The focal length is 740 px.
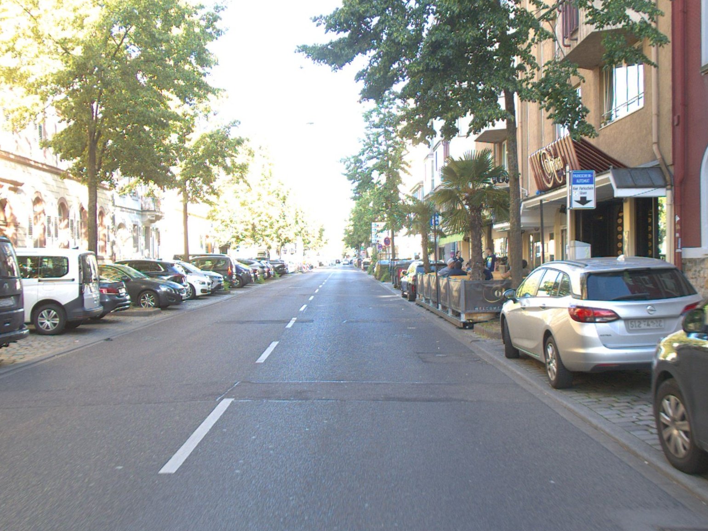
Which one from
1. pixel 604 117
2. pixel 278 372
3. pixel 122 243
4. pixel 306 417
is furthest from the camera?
pixel 122 243

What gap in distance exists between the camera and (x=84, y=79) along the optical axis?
18.7m

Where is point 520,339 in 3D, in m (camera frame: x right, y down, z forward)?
(2.47, 1.04, 10.97)

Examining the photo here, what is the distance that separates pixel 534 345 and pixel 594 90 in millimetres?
13644

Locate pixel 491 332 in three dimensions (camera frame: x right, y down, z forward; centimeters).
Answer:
(265, 123, 1432)

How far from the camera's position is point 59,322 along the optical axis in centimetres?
1621

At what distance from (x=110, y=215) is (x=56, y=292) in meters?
24.2

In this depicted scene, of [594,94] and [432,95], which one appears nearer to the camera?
[432,95]

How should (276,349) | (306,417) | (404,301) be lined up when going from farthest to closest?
1. (404,301)
2. (276,349)
3. (306,417)

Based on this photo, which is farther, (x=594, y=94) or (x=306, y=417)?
(x=594, y=94)

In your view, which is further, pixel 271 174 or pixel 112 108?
pixel 271 174

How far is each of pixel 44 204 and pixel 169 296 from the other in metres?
10.1

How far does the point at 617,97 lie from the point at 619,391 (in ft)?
45.1

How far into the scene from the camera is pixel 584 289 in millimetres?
8550

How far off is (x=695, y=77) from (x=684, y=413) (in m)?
12.1

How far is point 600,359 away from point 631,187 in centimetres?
944

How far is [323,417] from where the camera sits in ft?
23.8

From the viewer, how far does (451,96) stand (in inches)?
665

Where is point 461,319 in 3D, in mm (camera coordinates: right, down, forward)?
(2399, 1143, 16568)

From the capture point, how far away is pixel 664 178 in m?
16.5

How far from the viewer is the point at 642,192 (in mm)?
16529

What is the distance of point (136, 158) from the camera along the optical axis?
77.0 feet

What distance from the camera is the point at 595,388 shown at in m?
8.71
